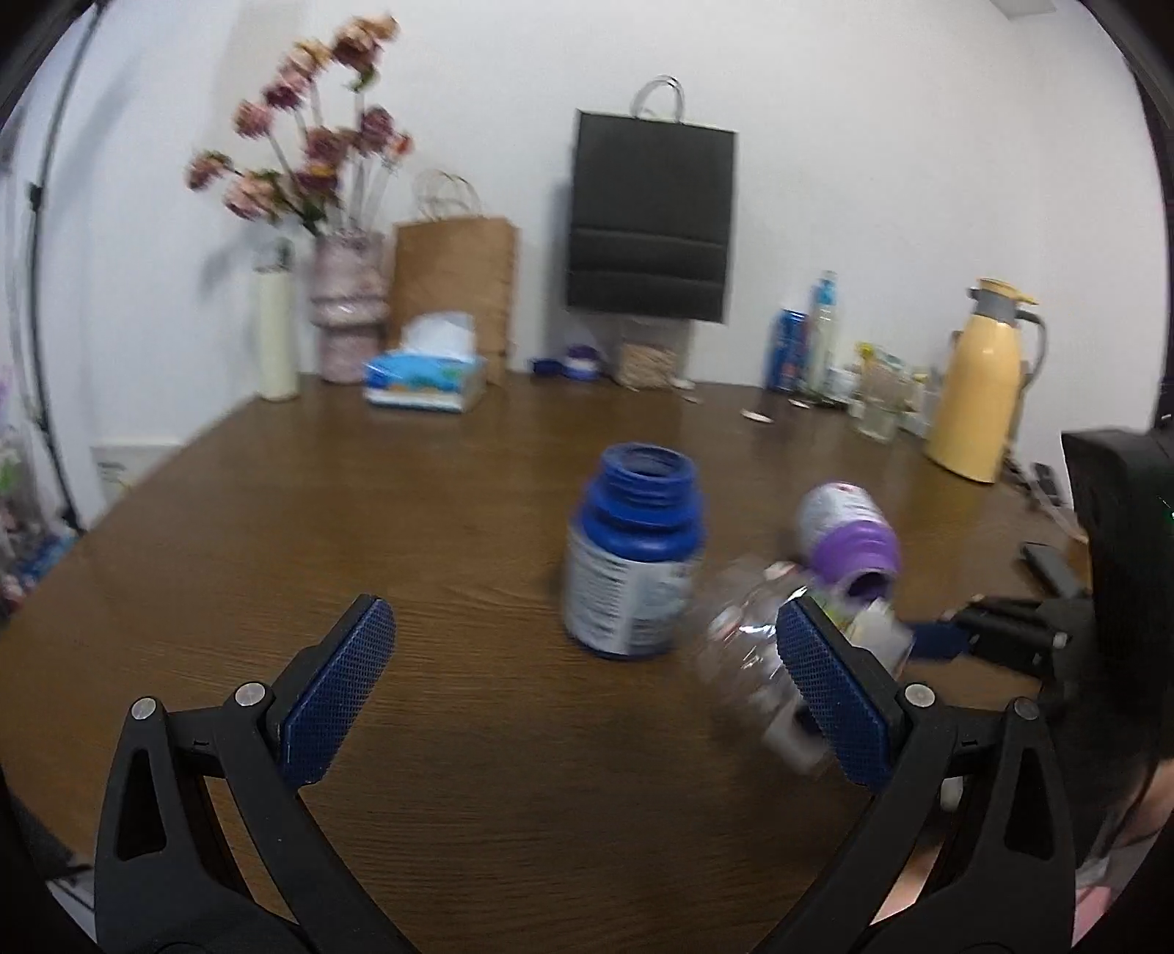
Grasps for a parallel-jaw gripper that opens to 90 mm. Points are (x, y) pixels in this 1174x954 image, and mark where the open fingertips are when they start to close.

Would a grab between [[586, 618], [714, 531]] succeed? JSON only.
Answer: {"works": false, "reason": "slips"}

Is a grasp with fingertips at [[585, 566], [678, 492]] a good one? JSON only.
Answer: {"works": true}

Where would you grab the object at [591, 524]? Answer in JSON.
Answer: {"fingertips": [[554, 512], [725, 542]]}

